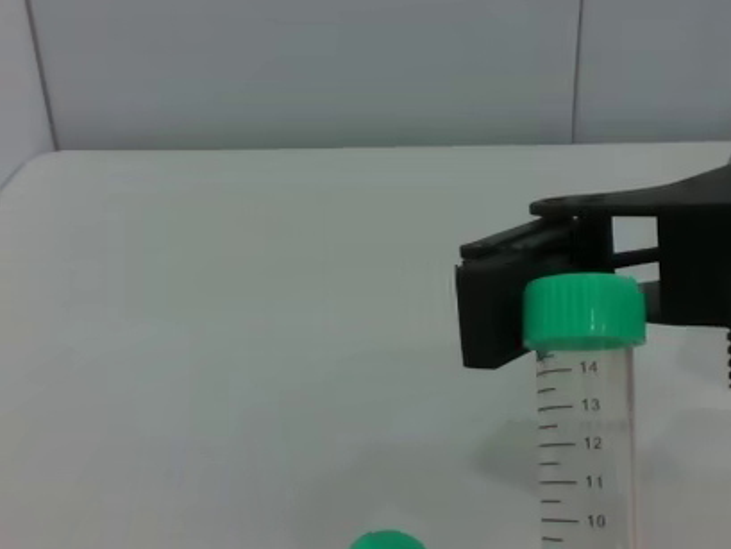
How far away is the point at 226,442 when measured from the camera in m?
0.489

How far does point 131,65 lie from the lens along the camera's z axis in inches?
30.75

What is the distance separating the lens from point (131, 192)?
73.6 cm

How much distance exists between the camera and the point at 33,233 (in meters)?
0.683

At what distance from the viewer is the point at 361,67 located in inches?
30.53

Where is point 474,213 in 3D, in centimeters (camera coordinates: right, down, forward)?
(6.9, -3.8, 69.1)

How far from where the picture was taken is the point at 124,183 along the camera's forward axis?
748 mm

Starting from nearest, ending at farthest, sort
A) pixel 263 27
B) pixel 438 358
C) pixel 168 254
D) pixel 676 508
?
pixel 676 508, pixel 438 358, pixel 168 254, pixel 263 27

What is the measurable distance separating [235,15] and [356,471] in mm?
403

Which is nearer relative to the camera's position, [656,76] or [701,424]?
[701,424]

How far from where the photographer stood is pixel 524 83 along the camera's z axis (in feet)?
2.550

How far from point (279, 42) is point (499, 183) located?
185mm

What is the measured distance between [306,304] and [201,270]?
76 mm

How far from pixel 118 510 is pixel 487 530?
0.498 feet

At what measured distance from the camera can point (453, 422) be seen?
0.500 m

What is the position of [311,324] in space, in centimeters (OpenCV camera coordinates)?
(-2.9, 2.7, 57.7)

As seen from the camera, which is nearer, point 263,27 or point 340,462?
point 340,462

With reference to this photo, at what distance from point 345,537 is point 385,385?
0.108 meters

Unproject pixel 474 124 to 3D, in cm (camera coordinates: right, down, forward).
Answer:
(7.9, -10.9, 79.4)

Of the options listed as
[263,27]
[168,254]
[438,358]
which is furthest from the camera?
[263,27]

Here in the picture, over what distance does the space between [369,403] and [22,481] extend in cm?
16.0

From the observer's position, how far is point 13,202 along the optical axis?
0.721 meters

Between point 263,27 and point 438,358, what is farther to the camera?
point 263,27
